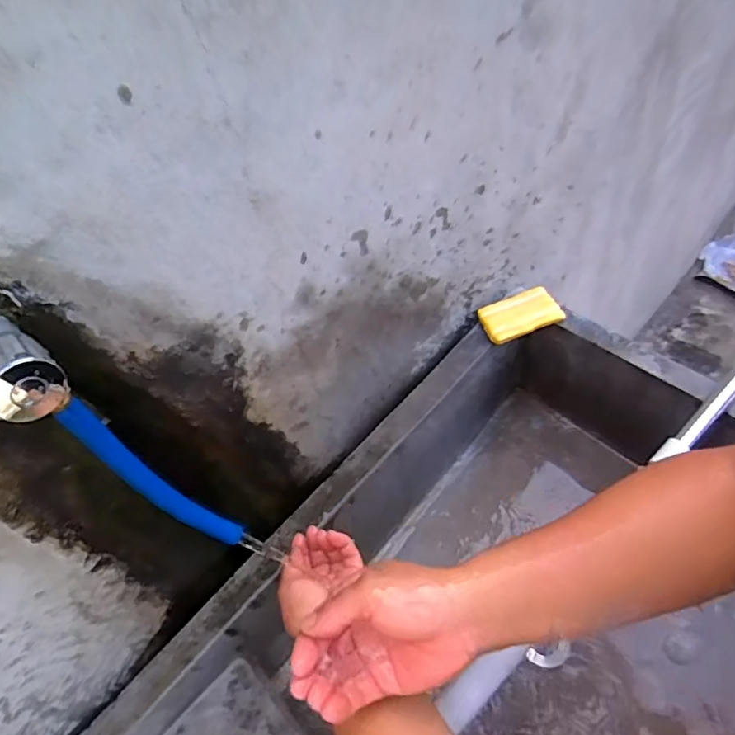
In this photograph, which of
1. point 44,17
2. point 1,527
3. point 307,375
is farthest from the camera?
point 307,375

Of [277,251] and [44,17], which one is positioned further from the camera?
[277,251]

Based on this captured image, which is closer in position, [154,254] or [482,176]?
[154,254]

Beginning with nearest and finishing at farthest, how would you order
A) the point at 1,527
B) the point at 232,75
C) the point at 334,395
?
the point at 232,75 → the point at 1,527 → the point at 334,395

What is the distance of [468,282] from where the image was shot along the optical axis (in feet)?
2.251

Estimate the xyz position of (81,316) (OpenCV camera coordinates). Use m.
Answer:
(-0.178, -0.033, 0.334)

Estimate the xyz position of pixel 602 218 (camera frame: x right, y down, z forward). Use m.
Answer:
(0.399, -0.255, 0.893)

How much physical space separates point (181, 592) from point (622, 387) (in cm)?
56.5

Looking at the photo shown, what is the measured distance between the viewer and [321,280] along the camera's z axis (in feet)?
1.573

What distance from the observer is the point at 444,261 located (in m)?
0.618

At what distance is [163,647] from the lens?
0.560 meters

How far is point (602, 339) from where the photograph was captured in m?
0.672

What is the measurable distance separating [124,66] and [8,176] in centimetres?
8.3

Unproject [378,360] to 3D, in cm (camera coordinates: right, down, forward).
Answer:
(1.2, -0.9, 61.6)

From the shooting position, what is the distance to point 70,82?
10.34 inches

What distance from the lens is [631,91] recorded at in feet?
2.417

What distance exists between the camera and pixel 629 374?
65.9 centimetres

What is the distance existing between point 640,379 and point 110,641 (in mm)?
631

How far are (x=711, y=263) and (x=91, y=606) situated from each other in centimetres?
169.0

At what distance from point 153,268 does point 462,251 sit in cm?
38.4

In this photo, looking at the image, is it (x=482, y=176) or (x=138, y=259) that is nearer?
(x=138, y=259)

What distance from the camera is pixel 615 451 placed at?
2.563ft

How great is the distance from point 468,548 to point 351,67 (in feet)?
2.037
